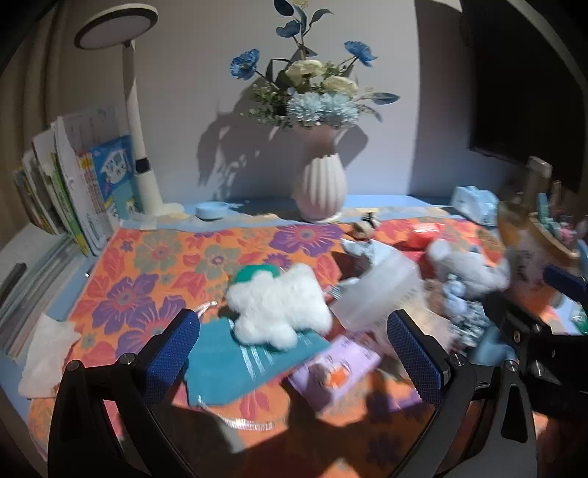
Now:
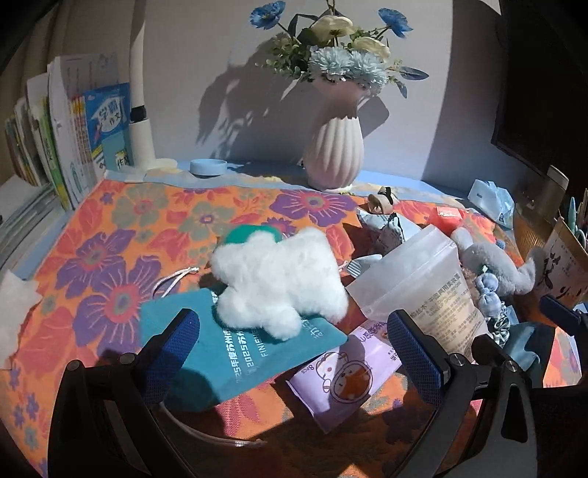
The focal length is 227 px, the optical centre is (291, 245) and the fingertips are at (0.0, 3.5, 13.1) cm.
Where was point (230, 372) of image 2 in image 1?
[247, 375]
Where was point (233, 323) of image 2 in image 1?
[247, 341]
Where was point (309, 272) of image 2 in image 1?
[299, 300]
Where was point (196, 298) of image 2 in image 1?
[217, 325]
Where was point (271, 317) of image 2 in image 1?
[274, 334]
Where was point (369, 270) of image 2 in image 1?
[347, 292]
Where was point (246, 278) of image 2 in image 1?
[253, 308]
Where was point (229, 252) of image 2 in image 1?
[240, 289]
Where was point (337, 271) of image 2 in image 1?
[322, 295]
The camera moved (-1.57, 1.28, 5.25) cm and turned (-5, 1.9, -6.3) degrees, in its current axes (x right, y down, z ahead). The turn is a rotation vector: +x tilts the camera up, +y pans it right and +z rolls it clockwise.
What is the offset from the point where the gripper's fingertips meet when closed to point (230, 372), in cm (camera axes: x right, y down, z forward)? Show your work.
In image 1: (247, 375)
Lens distortion: too large to triangulate
Estimated depth ≈ 11.8 cm
Right of the camera ≈ -3.7 cm
Down from the camera ≈ 7.7 cm
Offset = (right, down, depth) - fingertips = (-3.7, 7.7, 11.8) - (0.0, 3.5, 13.1) = (-3.7, 4.2, -1.3) cm
Between the fingers? no
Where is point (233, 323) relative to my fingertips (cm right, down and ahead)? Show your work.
In image 1: (247, 341)
Lens distortion: too large to triangulate
Estimated depth ≈ 13.1 cm
Right of the camera ≈ -3.6 cm
Down from the camera ≈ 4.8 cm
Offset = (right, down, depth) - fingertips = (-3.6, 4.8, 13.1) - (0.0, 3.5, 13.1) = (-3.6, 1.3, 0.0) cm
Between the fingers? maybe
